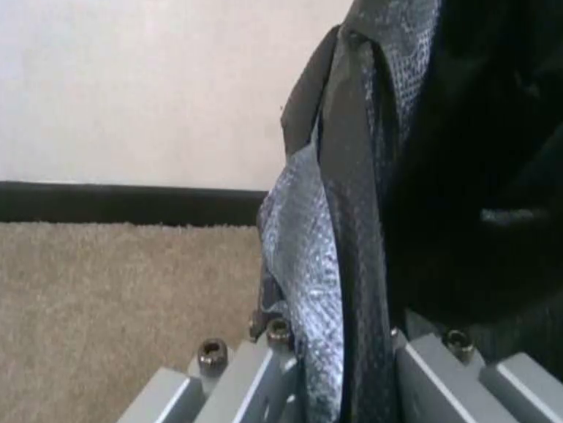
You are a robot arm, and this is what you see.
(1) Find the distance between the spot at pixel column 213, row 203 and the camera. Report lengths in centimeters.
Solution: The depth of the spot at pixel column 213, row 203 is 55.4 centimeters.
(2) Could you check if the spot at pixel column 142, row 287 is closer to the camera than 100 centimeters?
Solution: yep
(3) What's nearer the camera in this picture, the spot at pixel column 241, row 197 or the spot at pixel column 98, row 107?
Solution: Of the spot at pixel column 241, row 197 and the spot at pixel column 98, row 107, the camera is closer to the spot at pixel column 98, row 107.
(4) Could you estimate how far the spot at pixel column 153, row 34 is from the camera? Report lengths in centimeters.
Solution: The spot at pixel column 153, row 34 lies at roughly 40.1 centimeters from the camera.
(5) what's the real distance the spot at pixel column 98, row 107 to the spot at pixel column 103, row 52
Report lengths in centimeters.
Solution: The real-world distance between the spot at pixel column 98, row 107 and the spot at pixel column 103, row 52 is approximately 5.8 centimeters.
(6) What depth would a depth sensor at the camera report for the spot at pixel column 103, row 52? Report lengths in centimeters.
Solution: From the viewpoint of this photo, the spot at pixel column 103, row 52 is 40.3 centimeters away.
(7) the camera and the spot at pixel column 140, row 185 less than 30 centimeters apart?
Solution: nope
